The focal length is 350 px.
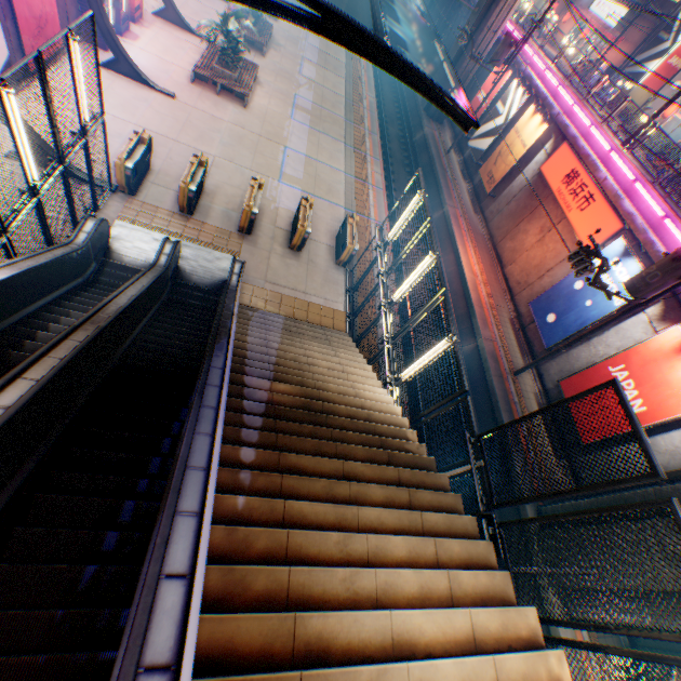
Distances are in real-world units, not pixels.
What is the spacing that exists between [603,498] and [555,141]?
57.5ft

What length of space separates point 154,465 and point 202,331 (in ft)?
16.5

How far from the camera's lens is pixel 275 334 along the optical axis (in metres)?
9.80

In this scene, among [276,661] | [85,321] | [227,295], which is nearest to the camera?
[276,661]

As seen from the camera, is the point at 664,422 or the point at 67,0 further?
the point at 67,0

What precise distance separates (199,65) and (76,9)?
205 inches

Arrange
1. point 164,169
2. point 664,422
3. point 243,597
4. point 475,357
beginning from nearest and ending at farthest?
point 243,597, point 664,422, point 164,169, point 475,357

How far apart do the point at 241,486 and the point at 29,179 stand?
7822 mm

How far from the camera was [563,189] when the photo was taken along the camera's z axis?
16919 mm

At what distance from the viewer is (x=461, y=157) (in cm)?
2644

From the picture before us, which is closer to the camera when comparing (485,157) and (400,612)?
(400,612)

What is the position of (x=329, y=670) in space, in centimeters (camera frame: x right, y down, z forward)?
(-10, 277, 290)

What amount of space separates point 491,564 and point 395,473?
5.74 feet

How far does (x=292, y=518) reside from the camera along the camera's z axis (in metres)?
4.27

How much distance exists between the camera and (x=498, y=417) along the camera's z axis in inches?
550

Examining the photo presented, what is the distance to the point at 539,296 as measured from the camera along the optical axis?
52.8 feet

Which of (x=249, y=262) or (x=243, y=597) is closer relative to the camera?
(x=243, y=597)

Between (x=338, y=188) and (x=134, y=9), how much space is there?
13.1m

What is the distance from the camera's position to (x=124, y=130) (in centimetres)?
1323

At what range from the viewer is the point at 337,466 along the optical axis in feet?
17.6

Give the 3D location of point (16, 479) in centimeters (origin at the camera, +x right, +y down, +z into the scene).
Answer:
(-346, 148, 368)

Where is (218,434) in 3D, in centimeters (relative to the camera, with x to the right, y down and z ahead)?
(-145, 111, 410)

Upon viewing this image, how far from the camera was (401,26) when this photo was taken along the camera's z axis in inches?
1623
